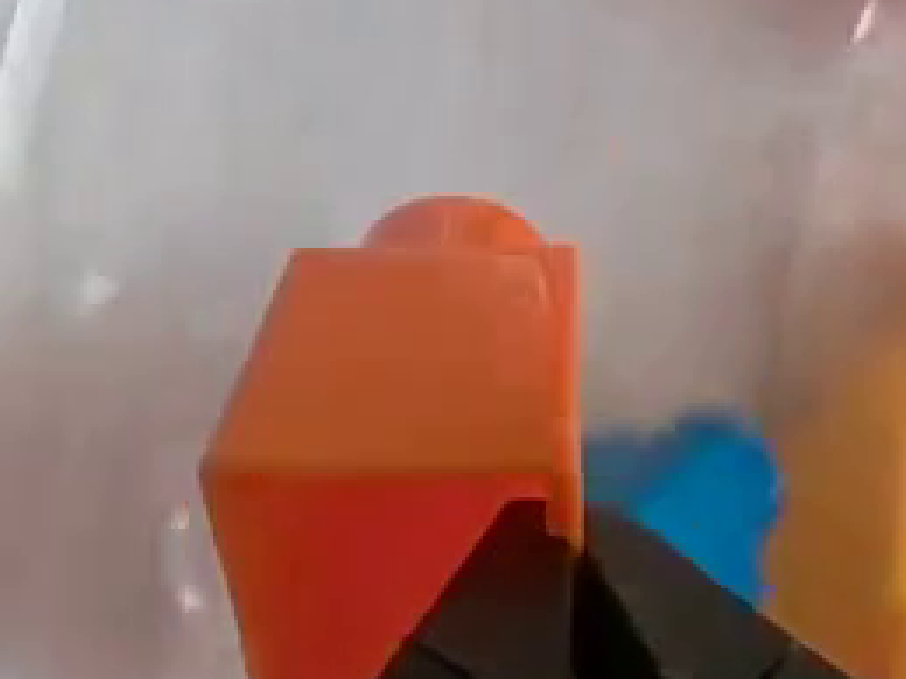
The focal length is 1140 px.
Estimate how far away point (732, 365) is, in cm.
24.6
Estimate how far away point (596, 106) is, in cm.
22.4
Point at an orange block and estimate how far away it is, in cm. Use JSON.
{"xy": [397, 425], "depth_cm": 9.7}
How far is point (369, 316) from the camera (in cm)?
10.9
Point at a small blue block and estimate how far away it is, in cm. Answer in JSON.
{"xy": [694, 481], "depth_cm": 18.4}
